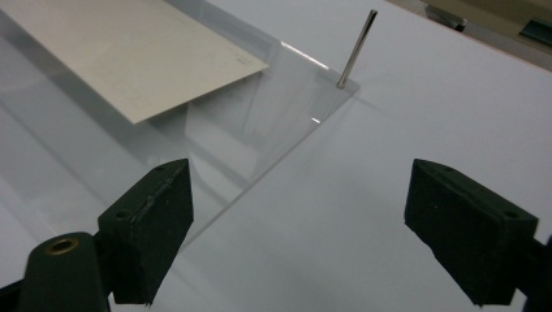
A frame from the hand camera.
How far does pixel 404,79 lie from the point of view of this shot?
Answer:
28.9 centimeters.
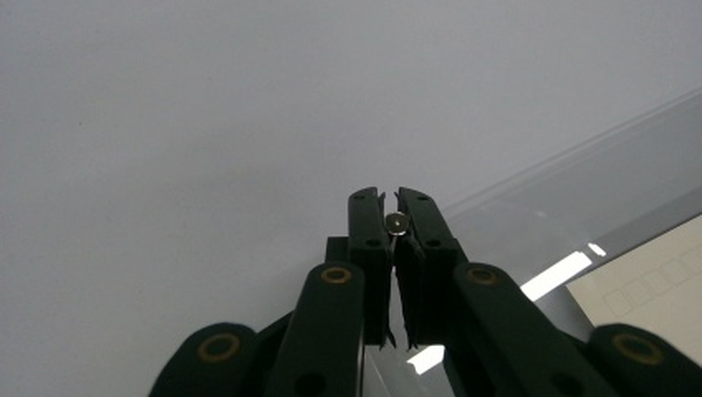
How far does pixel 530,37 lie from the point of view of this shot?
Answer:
18.6 centimeters.
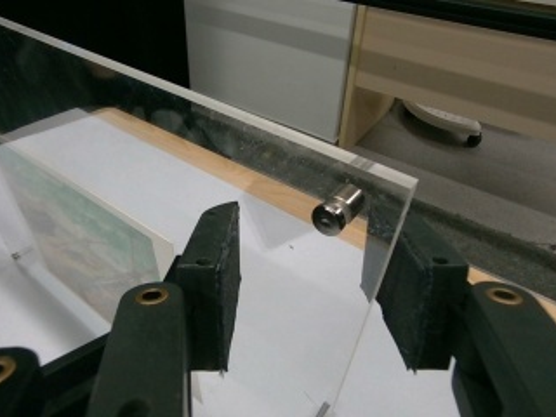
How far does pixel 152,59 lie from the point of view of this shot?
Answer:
122.2 centimeters.
